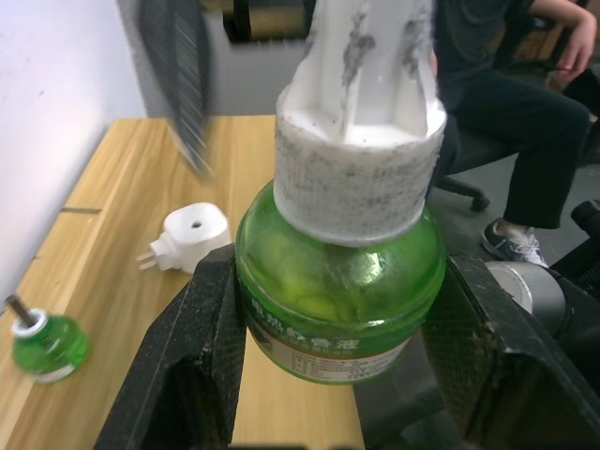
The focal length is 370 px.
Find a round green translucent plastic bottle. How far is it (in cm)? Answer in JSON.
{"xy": [334, 311], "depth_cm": 6.1}
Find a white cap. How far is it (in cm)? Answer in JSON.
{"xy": [361, 116], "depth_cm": 5.2}
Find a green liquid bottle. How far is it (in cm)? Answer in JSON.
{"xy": [51, 347], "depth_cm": 24.9}
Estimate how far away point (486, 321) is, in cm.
6.1
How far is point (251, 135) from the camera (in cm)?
50.3
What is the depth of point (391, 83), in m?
0.051
